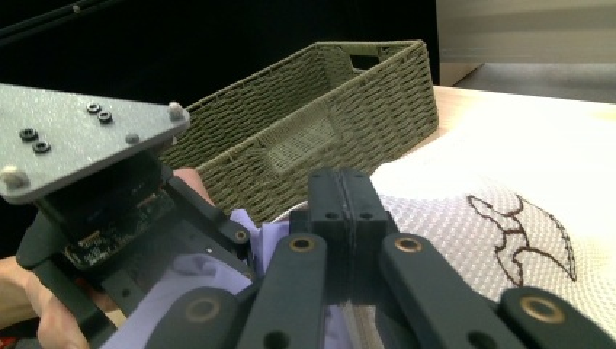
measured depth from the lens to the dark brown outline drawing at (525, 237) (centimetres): 24.5
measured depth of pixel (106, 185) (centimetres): 11.4
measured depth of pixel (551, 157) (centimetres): 30.6
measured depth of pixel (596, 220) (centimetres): 24.0
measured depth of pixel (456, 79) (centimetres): 163.6
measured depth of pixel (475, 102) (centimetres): 44.1
